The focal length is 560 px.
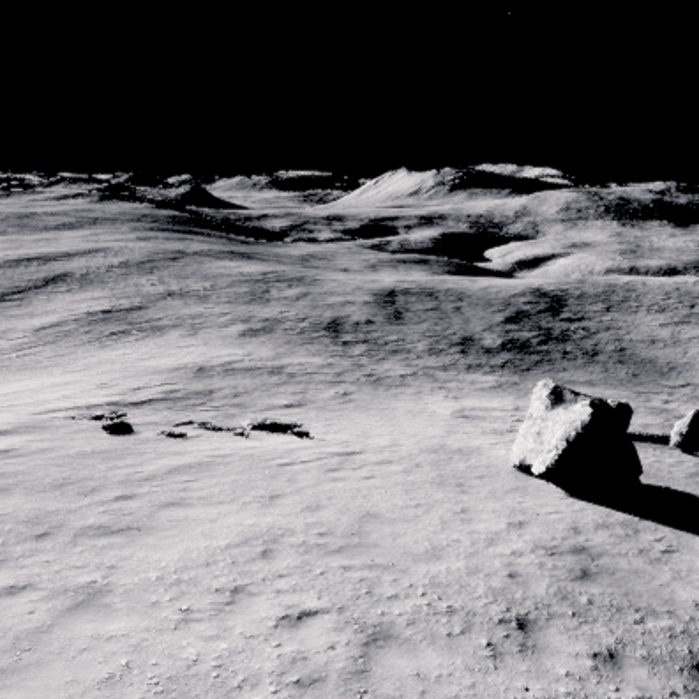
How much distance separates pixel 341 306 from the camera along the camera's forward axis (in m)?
60.6

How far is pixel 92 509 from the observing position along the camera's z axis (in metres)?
10.8

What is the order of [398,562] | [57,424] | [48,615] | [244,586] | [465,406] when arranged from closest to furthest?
[48,615] → [244,586] → [398,562] → [57,424] → [465,406]

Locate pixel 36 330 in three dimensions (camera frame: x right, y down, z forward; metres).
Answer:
(-29.49, -1.69, 49.90)

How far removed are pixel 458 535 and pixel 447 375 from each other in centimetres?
3012

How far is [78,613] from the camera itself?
7.05 m

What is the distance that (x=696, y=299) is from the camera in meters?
72.2

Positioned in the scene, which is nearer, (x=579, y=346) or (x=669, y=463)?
(x=669, y=463)

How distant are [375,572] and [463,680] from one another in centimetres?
261

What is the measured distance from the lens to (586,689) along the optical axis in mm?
6884

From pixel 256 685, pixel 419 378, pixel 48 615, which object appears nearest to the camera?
pixel 256 685

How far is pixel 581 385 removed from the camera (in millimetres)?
42948

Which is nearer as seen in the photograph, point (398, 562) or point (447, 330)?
point (398, 562)

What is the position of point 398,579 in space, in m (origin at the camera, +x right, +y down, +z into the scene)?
(0.74, 3.72, 8.95)

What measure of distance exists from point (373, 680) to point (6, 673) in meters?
4.27

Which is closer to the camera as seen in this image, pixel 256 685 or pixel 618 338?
pixel 256 685

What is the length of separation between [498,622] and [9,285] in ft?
250

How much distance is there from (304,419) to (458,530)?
1342cm

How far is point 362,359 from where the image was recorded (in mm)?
42609

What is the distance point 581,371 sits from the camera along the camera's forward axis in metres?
46.4

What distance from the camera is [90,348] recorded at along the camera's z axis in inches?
1701

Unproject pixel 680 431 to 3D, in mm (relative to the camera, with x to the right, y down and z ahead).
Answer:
(10092, 2671, 18910)

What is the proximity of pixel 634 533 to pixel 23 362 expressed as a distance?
40.7 m
